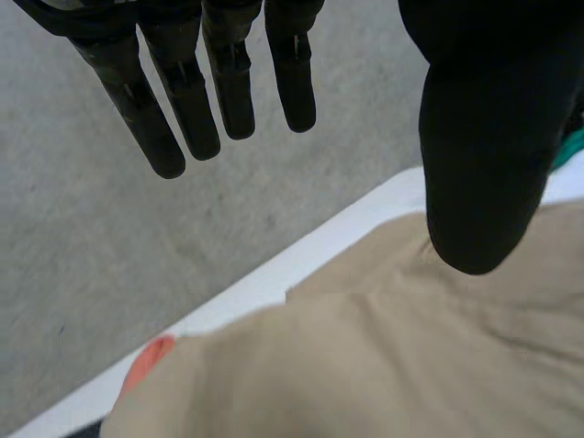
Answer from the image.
Taking pixel (259,90) as the closer one, how much farther is pixel (380,115)?
A: 19 centimetres
B: 35 centimetres
C: 63 centimetres
D: 115 centimetres
Answer:
A: 19 centimetres
Checking: how far is pixel (39,370) from my camera right now?
A: 13 centimetres
B: 27 centimetres
C: 6 centimetres
D: 56 centimetres
Answer:
D: 56 centimetres
dist pixel (52,47) to pixel (40,114)?
A: 18 centimetres
B: 11 centimetres
Answer:
B: 11 centimetres
Depth comparison between pixel (52,47) and pixel (198,50): which is farther?
A: pixel (198,50)
B: pixel (52,47)
Answer:
A: pixel (198,50)
Can you estimate how far pixel (81,89) is from pixel (380,115)?
A: 70 centimetres
B: 34 centimetres
C: 16 centimetres
Answer:
A: 70 centimetres
Is pixel (40,114) less than 30 centimetres out from the lens?
A: Yes
B: No
Answer:
B: No
Tell me the distance from the viewpoint to pixel (81,89).
A: 43 centimetres
B: 60 centimetres
Answer:
B: 60 centimetres
